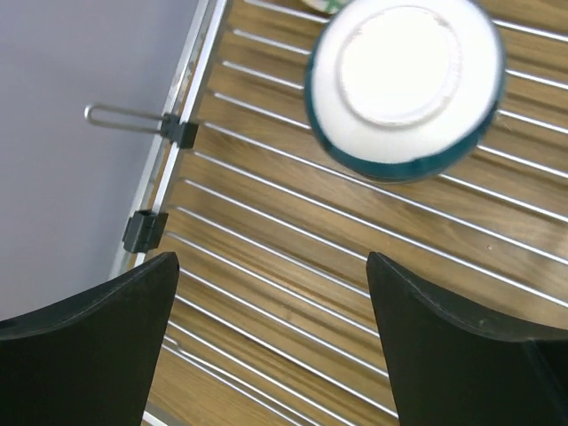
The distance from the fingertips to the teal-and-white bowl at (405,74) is 11 cm.
